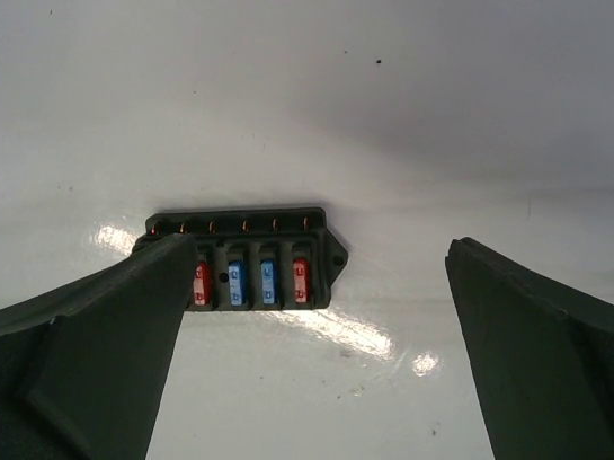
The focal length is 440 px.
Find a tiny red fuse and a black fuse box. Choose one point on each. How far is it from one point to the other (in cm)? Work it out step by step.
Tiny red fuse: at (300, 263), depth ≈ 19.7 cm
Black fuse box: at (265, 259), depth ≈ 20.2 cm
Offset in the image plane ≈ 1.6 cm
Depth offset = 20.2 - 19.7 = 0.5 cm
Total distance = √(offset in the image plane² + depth offset²) = √(1.6² + 0.5²) = 1.7 cm
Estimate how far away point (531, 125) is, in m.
0.211
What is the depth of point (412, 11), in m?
0.207
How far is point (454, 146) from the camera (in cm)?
21.6
